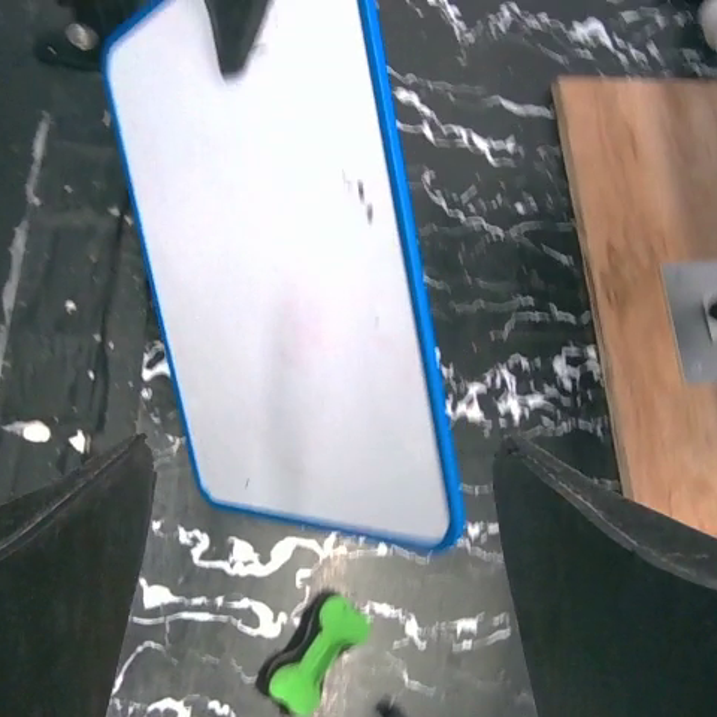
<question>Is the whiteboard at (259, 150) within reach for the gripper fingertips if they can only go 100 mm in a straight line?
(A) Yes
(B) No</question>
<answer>B</answer>
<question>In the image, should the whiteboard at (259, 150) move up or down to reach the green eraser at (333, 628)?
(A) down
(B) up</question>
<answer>A</answer>
